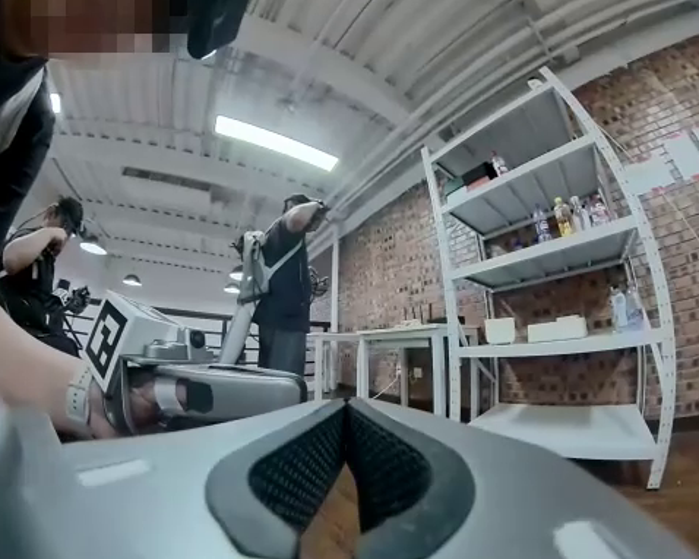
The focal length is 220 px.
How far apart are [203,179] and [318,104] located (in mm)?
1612

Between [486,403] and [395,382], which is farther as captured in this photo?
[395,382]

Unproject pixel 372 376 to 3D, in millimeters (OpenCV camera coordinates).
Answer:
(255, 1098, 2337)

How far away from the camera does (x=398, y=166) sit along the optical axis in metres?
2.32

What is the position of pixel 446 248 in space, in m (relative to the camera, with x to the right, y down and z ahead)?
(0.533, -0.177, 1.147)

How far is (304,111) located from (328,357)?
9.554 ft

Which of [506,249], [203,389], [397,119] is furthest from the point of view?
[397,119]

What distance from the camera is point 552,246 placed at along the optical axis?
685mm

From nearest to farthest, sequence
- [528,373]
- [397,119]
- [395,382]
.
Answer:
1. [528,373]
2. [397,119]
3. [395,382]

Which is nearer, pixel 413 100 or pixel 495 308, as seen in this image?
pixel 495 308

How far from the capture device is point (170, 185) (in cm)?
247.1

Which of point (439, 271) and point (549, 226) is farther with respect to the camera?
point (439, 271)

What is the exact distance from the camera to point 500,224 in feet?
4.40

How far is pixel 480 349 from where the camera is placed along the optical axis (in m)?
0.89

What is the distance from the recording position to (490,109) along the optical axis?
1.59 m

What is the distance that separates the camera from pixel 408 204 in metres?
2.25

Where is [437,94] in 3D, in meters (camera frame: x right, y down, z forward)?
(0.730, -1.567, 1.482)

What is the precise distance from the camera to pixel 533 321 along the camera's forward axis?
114.8 centimetres

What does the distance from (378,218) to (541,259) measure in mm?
1972

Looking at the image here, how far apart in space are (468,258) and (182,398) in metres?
1.86

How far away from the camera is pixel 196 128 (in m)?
1.86

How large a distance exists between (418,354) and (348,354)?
4.026 feet

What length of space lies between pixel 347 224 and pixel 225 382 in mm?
3293
